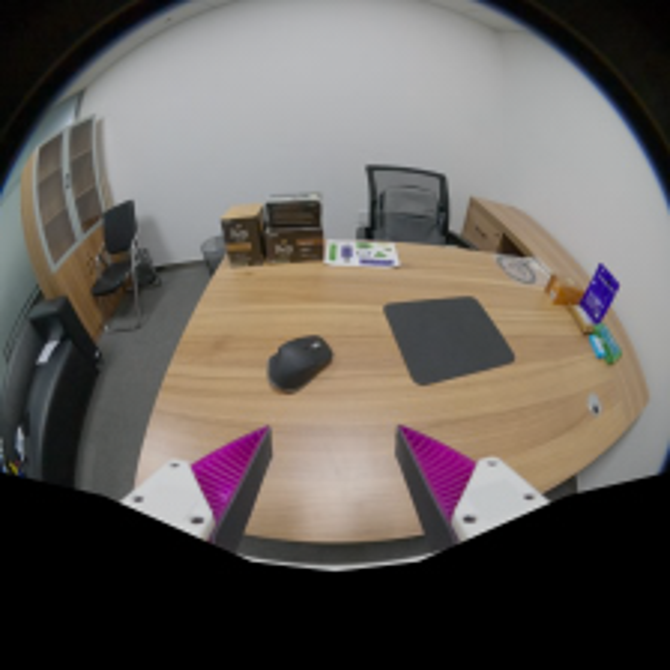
How long would the dark mouse be if I held it up to a ruler? Tell me briefly.

Probably 109 mm.

Does a 40 mm opening suffice to grasp the dark mouse across its width? (yes/no)

No

